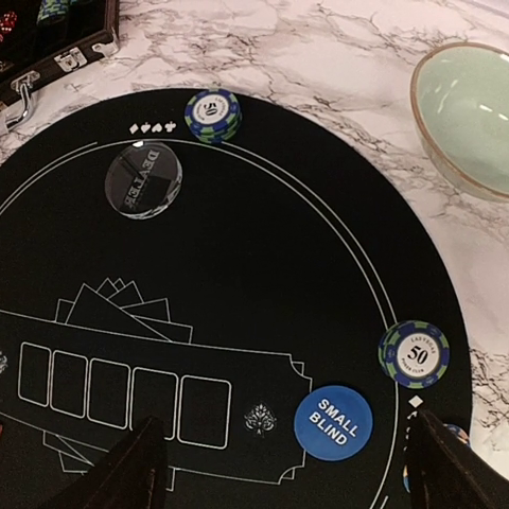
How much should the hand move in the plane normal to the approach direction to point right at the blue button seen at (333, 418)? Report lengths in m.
0.030 m right and 0.094 m down
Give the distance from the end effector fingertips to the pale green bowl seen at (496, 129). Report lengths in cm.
24.2 cm
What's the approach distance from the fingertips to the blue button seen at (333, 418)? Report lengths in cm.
8.0 cm
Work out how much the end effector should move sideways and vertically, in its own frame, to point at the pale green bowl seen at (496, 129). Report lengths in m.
0.152 m right and 0.069 m up
